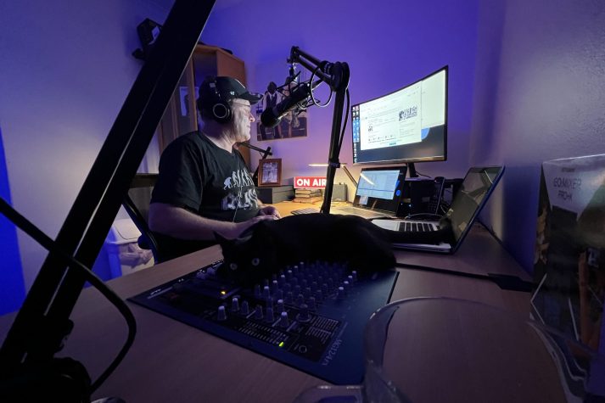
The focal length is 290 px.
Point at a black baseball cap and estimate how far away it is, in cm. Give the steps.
Location: (224, 92)
Edges: (199, 91), (261, 95)
Size in the image = sqrt((261 - 199)**2 + (95 - 91)**2) = 62 px
Physical size ~ 25.9 cm
Distance = focal length * physical size / size in the image = 290 * 25.9 / 62 = 121.1 cm
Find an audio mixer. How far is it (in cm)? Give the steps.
Location: (282, 312)
Edges: (132, 297), (364, 322)
Size in the image = sqrt((364 - 132)**2 + (322 - 297)**2) = 233 px
Physical size ~ 41.2 cm
Distance = focal length * physical size / size in the image = 290 * 41.2 / 233 = 51.3 cm
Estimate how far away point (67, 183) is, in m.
1.726
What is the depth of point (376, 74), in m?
1.597
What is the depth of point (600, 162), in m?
0.380
